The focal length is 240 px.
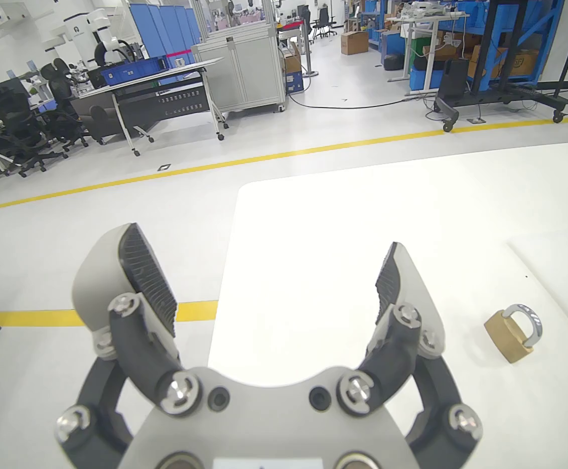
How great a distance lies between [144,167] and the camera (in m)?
2.374

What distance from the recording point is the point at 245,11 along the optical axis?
252.3 cm

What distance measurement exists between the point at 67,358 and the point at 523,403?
4.977 feet

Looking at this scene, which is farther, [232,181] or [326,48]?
[326,48]

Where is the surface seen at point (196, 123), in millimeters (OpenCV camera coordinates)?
(-1163, -1470, 3106)

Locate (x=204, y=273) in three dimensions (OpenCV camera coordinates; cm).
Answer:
(-42.5, 20.9, 127.5)

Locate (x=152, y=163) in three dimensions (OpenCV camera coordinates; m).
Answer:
(-1.369, -0.733, 2.413)

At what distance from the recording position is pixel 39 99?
3.105 metres

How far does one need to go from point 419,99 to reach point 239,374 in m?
3.156

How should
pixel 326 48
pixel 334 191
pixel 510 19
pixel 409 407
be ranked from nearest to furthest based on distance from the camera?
pixel 409 407 < pixel 334 191 < pixel 510 19 < pixel 326 48

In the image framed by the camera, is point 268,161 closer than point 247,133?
Yes

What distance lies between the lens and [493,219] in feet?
1.189

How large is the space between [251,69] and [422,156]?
211.6 cm

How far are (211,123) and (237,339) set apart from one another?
3.250m

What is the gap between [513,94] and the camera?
6.392 feet

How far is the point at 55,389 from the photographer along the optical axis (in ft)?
3.000

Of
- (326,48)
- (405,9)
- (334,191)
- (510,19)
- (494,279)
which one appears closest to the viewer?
(494,279)

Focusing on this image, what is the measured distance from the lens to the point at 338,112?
2.587 m

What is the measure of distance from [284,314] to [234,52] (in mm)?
3117

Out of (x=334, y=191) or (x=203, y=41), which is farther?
(x=203, y=41)

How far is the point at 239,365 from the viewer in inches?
10.75

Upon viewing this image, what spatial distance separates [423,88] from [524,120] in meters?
1.163

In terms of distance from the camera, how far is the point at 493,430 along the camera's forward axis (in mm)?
201
